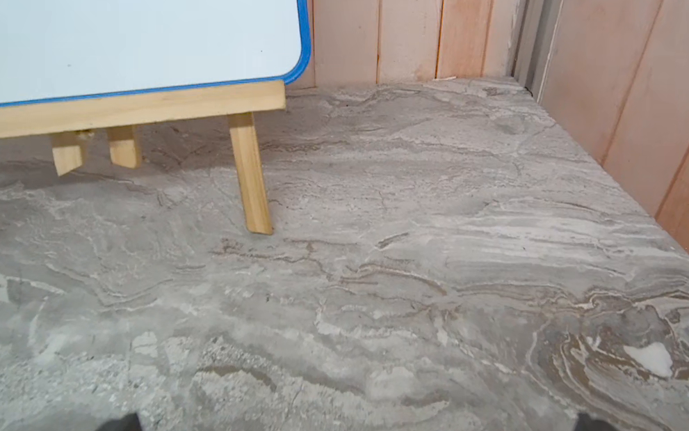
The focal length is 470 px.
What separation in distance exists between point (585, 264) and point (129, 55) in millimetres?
291

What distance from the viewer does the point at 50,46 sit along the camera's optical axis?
24.9cm

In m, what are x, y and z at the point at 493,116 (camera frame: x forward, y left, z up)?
(0.428, -0.140, 0.088)

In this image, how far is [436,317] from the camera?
0.844ft

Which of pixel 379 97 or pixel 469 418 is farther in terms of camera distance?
pixel 379 97

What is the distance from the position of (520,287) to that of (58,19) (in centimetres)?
29.0

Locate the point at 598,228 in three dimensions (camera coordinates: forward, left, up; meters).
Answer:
(0.312, -0.173, -0.007)

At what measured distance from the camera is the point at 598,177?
1.168 feet

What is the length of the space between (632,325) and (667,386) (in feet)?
0.11

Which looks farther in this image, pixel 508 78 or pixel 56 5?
pixel 508 78

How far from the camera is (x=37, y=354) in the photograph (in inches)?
9.57

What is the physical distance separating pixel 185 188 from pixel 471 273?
210 millimetres

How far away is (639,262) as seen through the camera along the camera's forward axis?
0.29 m

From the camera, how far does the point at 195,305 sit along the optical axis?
26.5 centimetres

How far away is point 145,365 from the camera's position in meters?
0.24

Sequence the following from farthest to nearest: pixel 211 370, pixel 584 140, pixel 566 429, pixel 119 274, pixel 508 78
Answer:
pixel 508 78
pixel 584 140
pixel 119 274
pixel 211 370
pixel 566 429

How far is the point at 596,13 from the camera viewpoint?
398 millimetres
